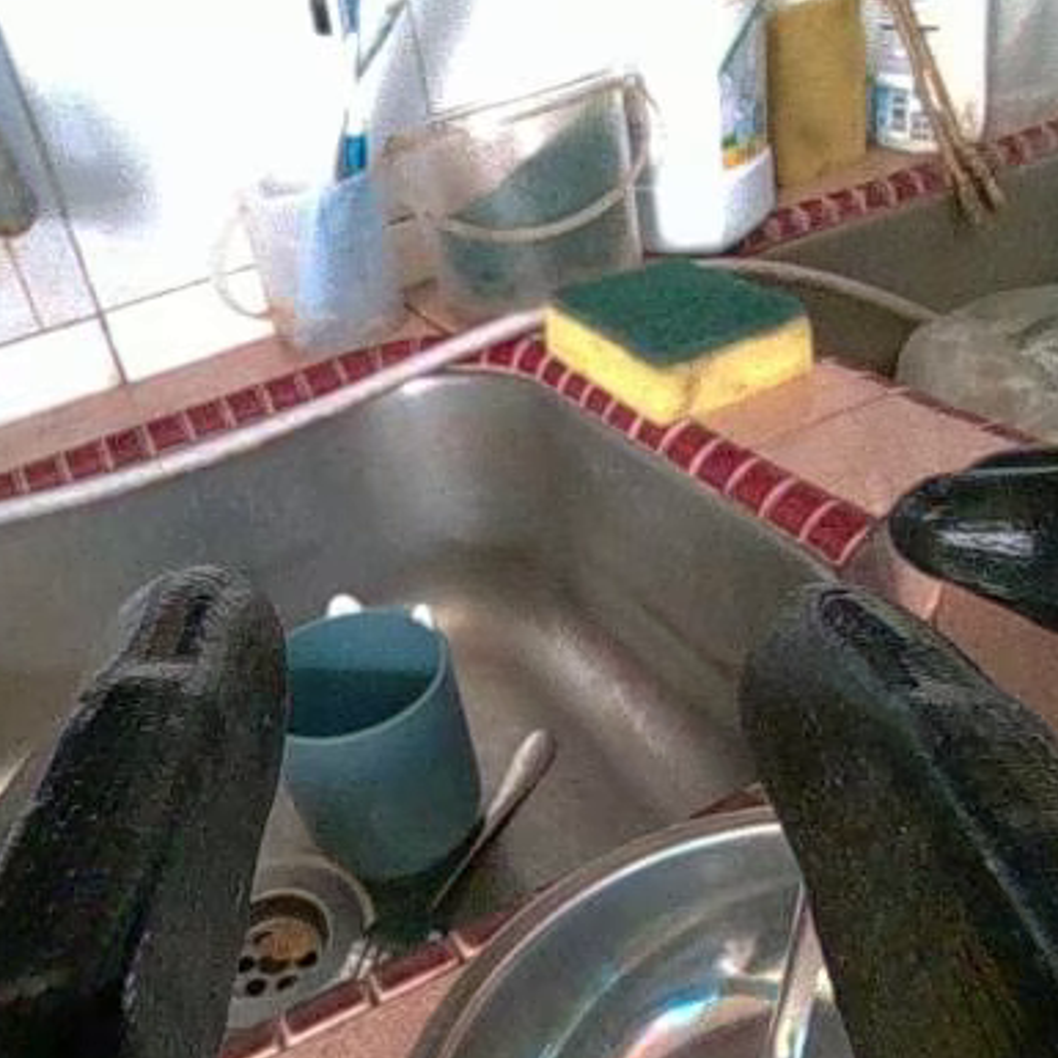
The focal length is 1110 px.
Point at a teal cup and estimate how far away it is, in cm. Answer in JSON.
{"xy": [380, 751], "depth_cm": 41.0}
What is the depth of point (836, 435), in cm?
38.3
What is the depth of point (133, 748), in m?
0.071
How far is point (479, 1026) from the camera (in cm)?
18.9
